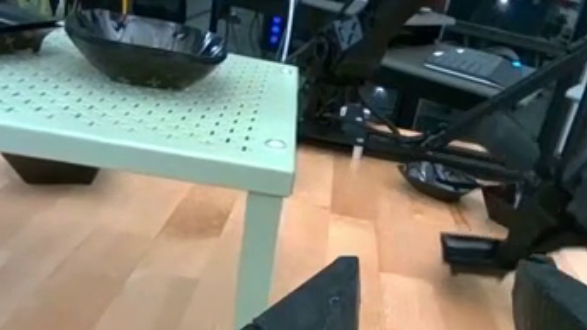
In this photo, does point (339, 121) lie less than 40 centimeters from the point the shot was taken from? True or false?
False
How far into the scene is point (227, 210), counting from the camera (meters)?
Around 0.520 meters.
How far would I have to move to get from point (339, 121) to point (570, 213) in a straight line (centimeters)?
~39.7 centimeters
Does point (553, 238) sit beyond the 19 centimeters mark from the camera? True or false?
True
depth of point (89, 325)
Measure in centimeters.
It's 35.0 centimeters away.
